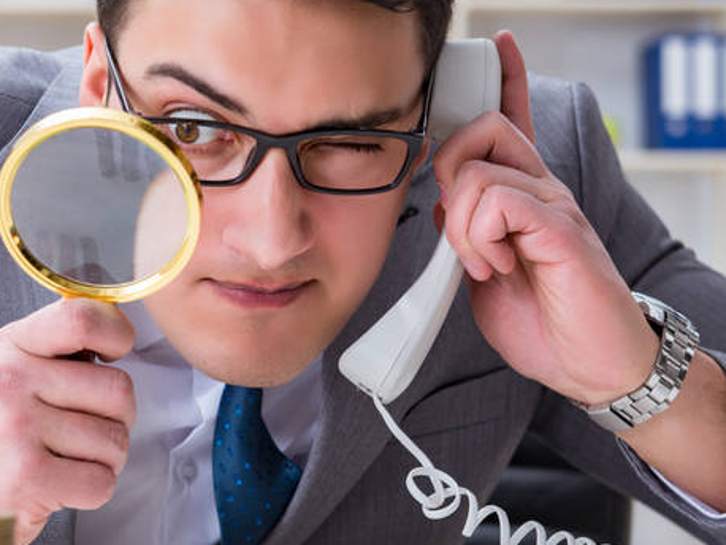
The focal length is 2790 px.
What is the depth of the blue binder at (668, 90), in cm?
769.3
